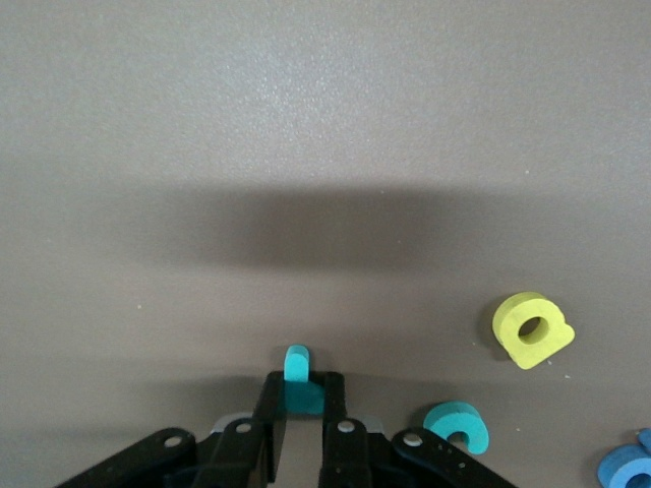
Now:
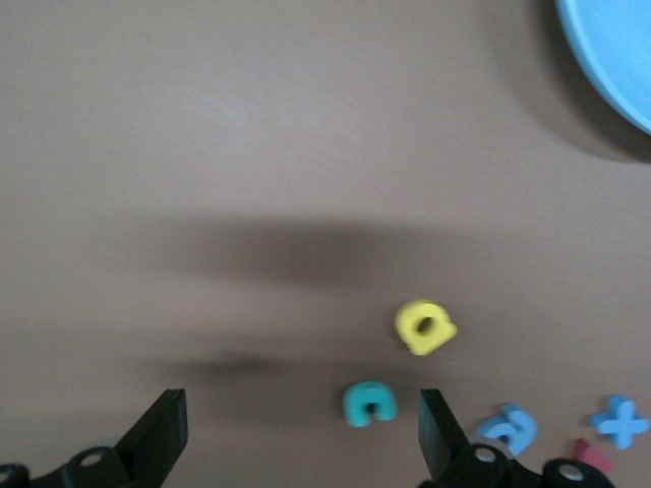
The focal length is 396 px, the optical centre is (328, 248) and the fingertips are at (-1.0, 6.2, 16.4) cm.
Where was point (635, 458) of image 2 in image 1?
out of view
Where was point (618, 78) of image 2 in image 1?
out of view
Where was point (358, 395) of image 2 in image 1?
[443, 422]
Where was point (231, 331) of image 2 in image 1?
[269, 340]
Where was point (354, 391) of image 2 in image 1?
[438, 416]
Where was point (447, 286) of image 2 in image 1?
[562, 273]
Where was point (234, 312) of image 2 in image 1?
[272, 315]
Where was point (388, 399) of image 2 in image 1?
[481, 425]
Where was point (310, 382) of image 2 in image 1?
[378, 404]
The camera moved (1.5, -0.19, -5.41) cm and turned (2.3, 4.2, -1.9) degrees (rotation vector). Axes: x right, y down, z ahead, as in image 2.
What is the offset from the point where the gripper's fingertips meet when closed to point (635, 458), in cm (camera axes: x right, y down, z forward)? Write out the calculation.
In image 1: out of view, so can't triangulate
Estimated depth ≈ 23.5 cm
Right of the camera ≈ 18.4 cm
Down from the camera ≈ 12.6 cm
From the fingertips = (right, down, depth) - fingertips = (18.4, 12.6, 23.5) - (-1.0, 6.2, 16.4) = (19.4, 6.4, 7.1) cm
Would the fingertips close on that exact spot? no
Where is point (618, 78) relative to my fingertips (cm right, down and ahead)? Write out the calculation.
In image 1: out of view, so can't triangulate
Estimated depth ≈ 18.8 cm
Right of the camera ≈ 14.0 cm
Down from the camera ≈ -8.2 cm
From the fingertips = (right, down, depth) - fingertips = (14.0, -8.2, 18.8) - (-1.0, 6.2, 16.4) = (15.0, -14.4, 2.4) cm
Would the fingertips close on that exact spot? no
